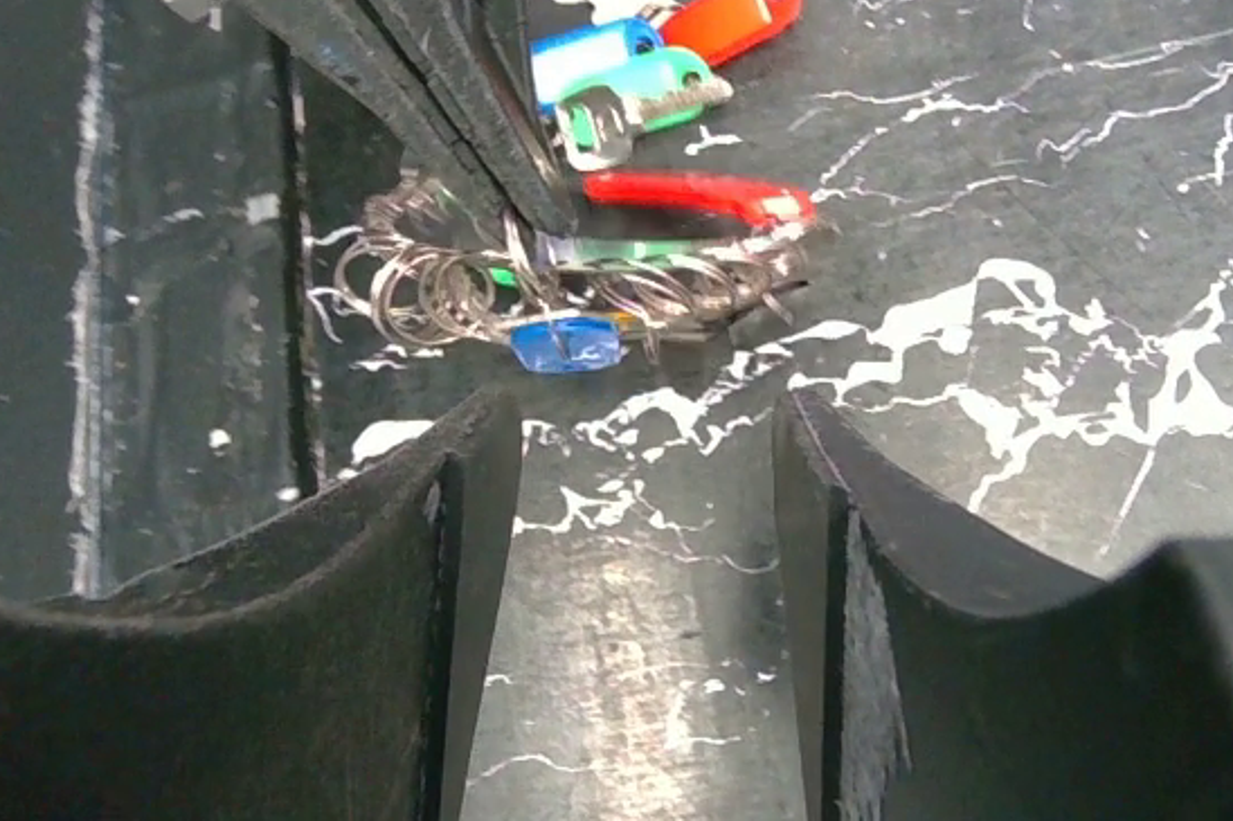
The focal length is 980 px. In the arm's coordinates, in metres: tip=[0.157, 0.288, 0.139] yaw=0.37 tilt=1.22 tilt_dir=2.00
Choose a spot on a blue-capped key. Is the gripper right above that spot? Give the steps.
Blue-capped key: pixel (588, 50)
Going straight down, the gripper lands at: (734, 506)
Offset right in the image ≈ -0.037 m
Offset up in the image ≈ 0.131 m
Image right, in the arm's axes = (cos(yaw), sin(yaw)) = (cos(0.37), sin(0.37)) = (0.932, 0.362)
Image up, in the arm's axes = (-sin(yaw), cos(yaw)) = (-0.362, 0.932)
Move = offset right * image right + offset up * image up = -0.037 * (0.932, 0.362) + 0.131 * (-0.362, 0.932) = (-0.082, 0.109) m
Target = tip + move = (0.157, 0.288) + (-0.082, 0.109) = (0.075, 0.397) m
Length of the move = sqrt((-0.082)^2 + 0.109^2) = 0.136 m
Lined up (within 0.02 m)? 0.136 >= 0.02, so no
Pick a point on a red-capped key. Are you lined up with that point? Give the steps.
Red-capped key: pixel (748, 10)
Going straight down, the gripper lands at: (734, 506)
Offset right in the image ≈ 0.011 m
Offset up in the image ≈ 0.139 m
Image right, in the arm's axes = (cos(yaw), sin(yaw)) = (cos(0.37), sin(0.37)) = (0.932, 0.362)
Image up, in the arm's axes = (-sin(yaw), cos(yaw)) = (-0.362, 0.932)
Move = offset right * image right + offset up * image up = 0.011 * (0.932, 0.362) + 0.139 * (-0.362, 0.932) = (-0.040, 0.134) m
Target = tip + move = (0.157, 0.288) + (-0.040, 0.134) = (0.117, 0.422) m
Length of the move = sqrt((-0.040)^2 + 0.134^2) = 0.140 m
Lined up (within 0.02 m)? 0.140 >= 0.02, so no
